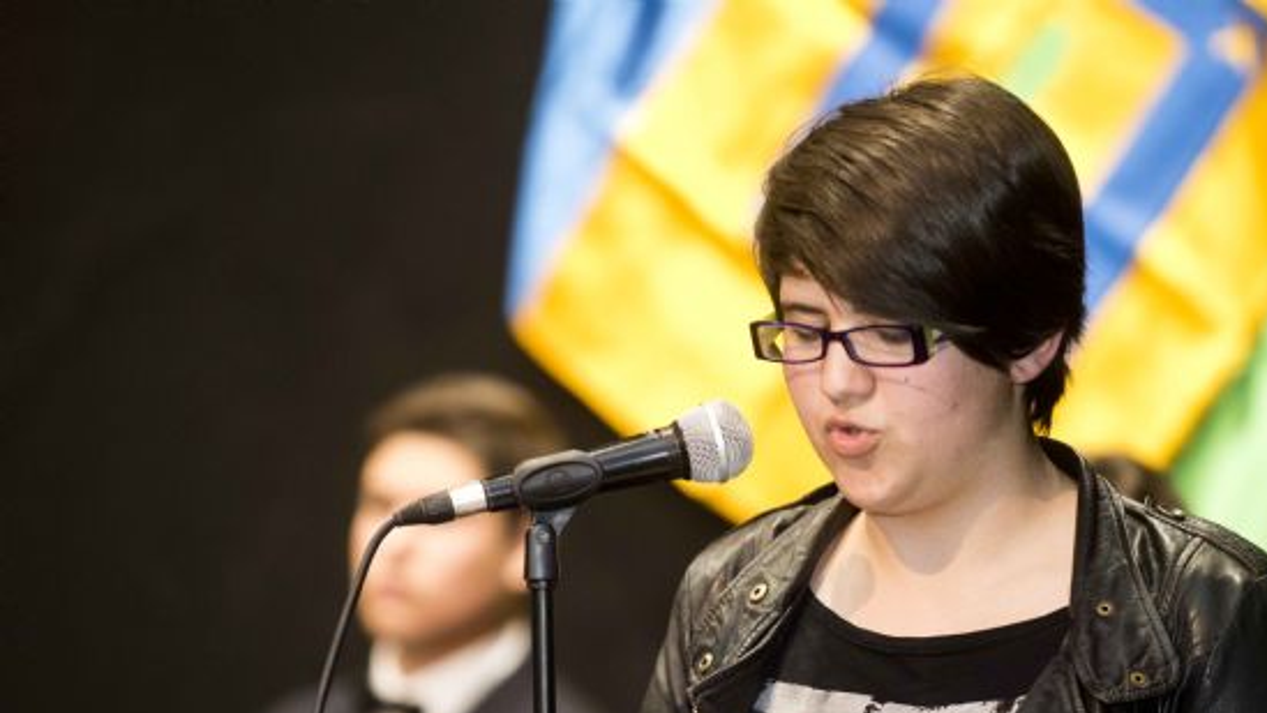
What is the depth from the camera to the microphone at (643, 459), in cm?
382.8
